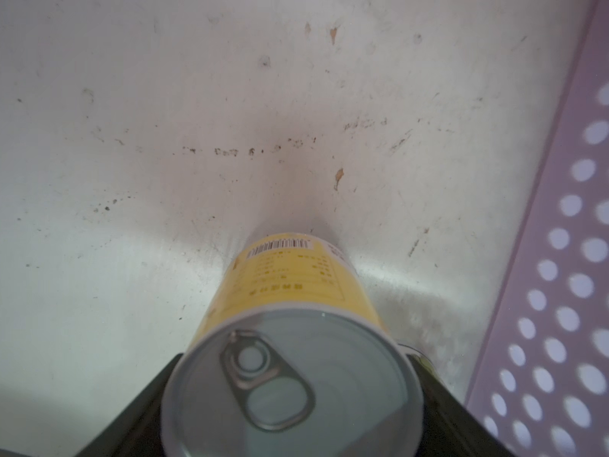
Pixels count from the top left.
I'd like the distance from the camera to the spot at (151, 135). Use inches. No need to be exact.
Answer: about 5 inches
How far away does the spot at (557, 221) sit from the point where this was shot in inches? No need to be exact.
Answer: about 5 inches
Of the spot at (519, 182) and the spot at (282, 19), which lies nearer to the camera?
Answer: the spot at (282, 19)
Camera distance of the spot at (235, 39) in inches? No need to be exact.
Answer: about 5 inches
Distance of the spot at (511, 250) from camera < 2 inches?
Answer: no
distance the spot at (557, 221) and the spot at (151, 135)
Use inches. No need to be exact.
Answer: about 8 inches
